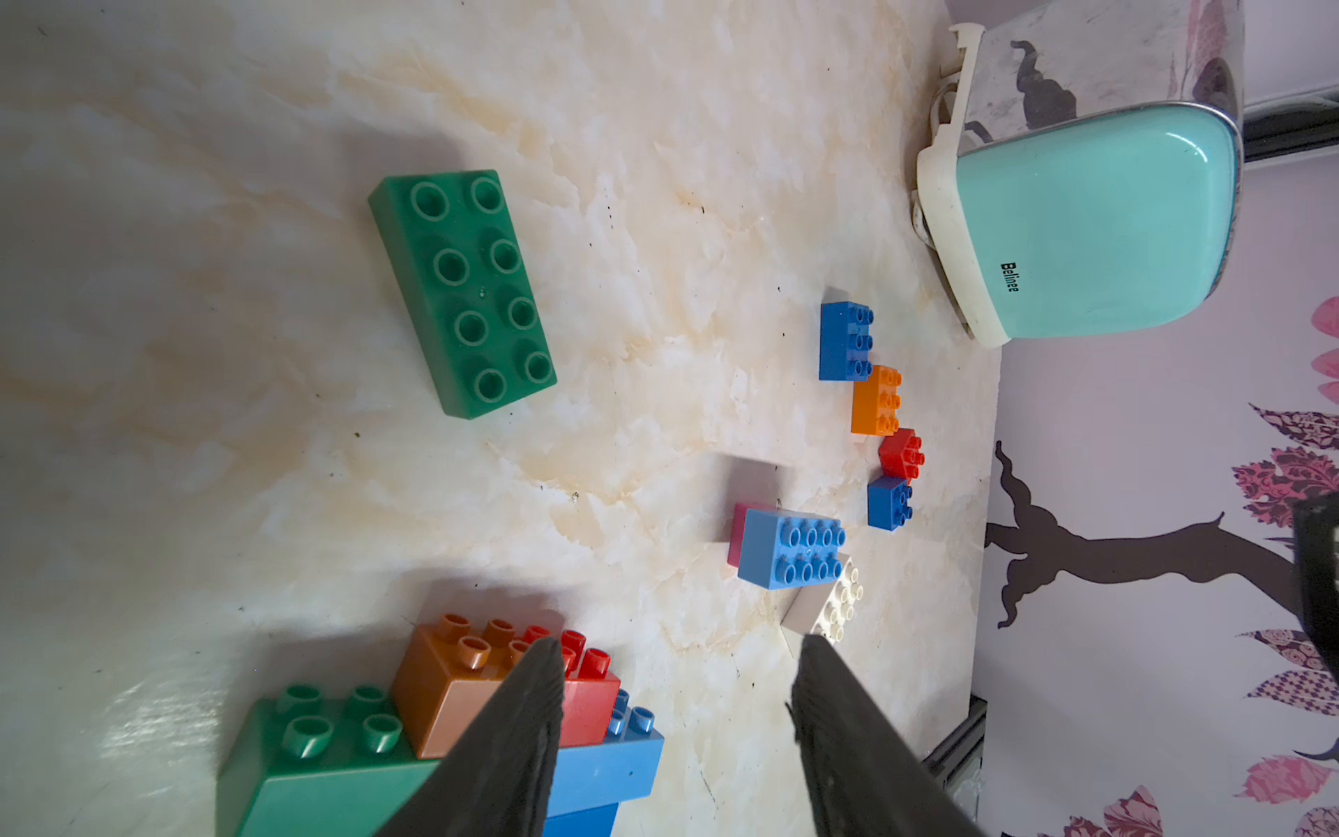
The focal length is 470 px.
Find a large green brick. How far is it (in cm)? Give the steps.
Position in the image: (443, 219)
Endpoints: (407, 306), (524, 264)
Apparent span = √((524 - 407)² + (306 - 264)²) = 124 px
True span ≈ 3.4 cm
Depth = focal length × true span / apparent span = 470 × 3.4 / 124 = 12.9 cm
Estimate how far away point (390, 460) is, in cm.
13.6
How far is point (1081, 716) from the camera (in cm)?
60.7
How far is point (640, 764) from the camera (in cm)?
16.9
